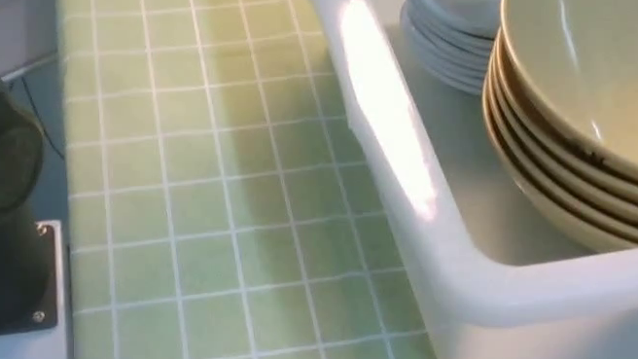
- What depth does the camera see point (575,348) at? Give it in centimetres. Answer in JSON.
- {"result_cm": 44.6}
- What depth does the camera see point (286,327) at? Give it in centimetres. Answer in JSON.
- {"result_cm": 52.2}
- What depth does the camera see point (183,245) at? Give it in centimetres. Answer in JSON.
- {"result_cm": 56.3}
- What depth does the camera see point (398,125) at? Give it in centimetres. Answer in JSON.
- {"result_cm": 44.2}
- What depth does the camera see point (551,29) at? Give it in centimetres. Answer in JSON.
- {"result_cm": 54.1}
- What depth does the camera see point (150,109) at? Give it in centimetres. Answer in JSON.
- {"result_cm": 65.1}
